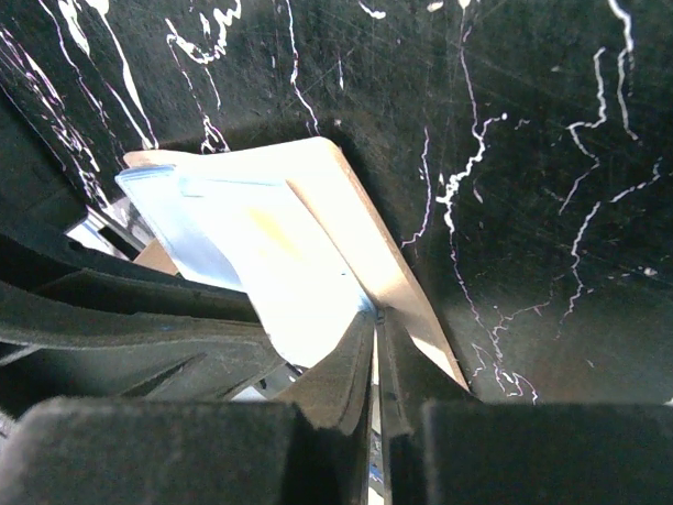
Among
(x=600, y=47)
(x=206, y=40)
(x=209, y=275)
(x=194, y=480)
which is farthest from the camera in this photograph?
(x=209, y=275)

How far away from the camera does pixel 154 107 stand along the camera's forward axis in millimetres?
177

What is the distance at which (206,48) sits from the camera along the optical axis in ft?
0.415

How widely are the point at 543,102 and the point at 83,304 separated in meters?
0.160

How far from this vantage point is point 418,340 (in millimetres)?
142

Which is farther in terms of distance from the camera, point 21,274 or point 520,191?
point 21,274

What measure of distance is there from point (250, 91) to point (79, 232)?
0.379m

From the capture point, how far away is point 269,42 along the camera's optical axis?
0.107 meters

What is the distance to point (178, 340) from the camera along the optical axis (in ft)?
0.522

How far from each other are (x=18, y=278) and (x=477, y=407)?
0.173 m

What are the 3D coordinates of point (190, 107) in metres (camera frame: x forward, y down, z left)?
(0.156, -0.046, 0.046)

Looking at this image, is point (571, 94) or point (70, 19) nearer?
point (571, 94)

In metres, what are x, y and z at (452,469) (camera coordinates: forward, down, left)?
(0.030, 0.014, -0.007)

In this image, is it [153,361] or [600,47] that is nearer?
[600,47]

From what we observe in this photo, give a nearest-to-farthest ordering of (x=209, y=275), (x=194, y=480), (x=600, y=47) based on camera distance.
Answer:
(x=194, y=480) → (x=600, y=47) → (x=209, y=275)

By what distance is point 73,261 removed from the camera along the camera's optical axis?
0.169m

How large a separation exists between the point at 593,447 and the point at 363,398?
50 mm

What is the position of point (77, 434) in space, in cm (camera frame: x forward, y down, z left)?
(3.4, 1.2, 1.7)

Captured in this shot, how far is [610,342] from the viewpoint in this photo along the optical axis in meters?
0.092

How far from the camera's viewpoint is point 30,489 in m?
0.032

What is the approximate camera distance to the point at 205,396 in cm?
18.3

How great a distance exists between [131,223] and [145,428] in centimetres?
33.7

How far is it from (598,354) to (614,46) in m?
0.065
